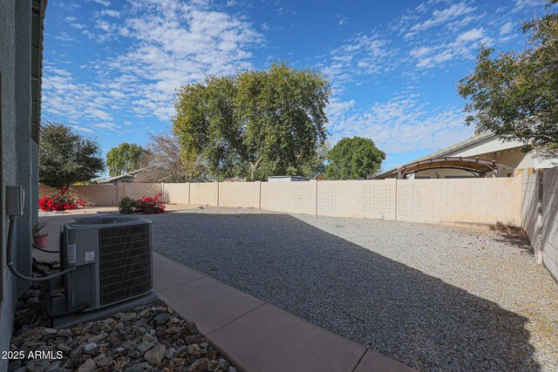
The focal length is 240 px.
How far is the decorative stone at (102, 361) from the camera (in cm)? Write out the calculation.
Endpoints: (97, 365), (112, 358)
True size: about 12.1 cm
Size in the image = sqrt((112 - 97)^2 + (365 - 358)^2) = 17 px
Depth = focal length * true size / size in the image = 240 * 12.1 / 17 = 170.8 cm
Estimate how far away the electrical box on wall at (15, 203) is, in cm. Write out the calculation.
Endpoints: (15, 185), (15, 216)
True size: about 21.6 cm
Size in the image = 216 - 185 = 31 px
Depth = focal length * true size / size in the image = 240 * 21.6 / 31 = 167.2 cm
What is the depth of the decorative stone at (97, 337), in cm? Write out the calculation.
Endpoints: (88, 342), (106, 333)
True size: about 16.0 cm
Size in the image = sqrt((106 - 88)^2 + (342 - 333)^2) = 20 px
Depth = focal length * true size / size in the image = 240 * 16.0 / 20 = 192.0 cm
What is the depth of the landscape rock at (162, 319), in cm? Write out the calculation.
Endpoints: (154, 323), (169, 314)
True size: about 16.2 cm
Size in the image = sqrt((169 - 154)^2 + (323 - 314)^2) = 17 px
Depth = focal length * true size / size in the image = 240 * 16.2 / 17 = 228.7 cm
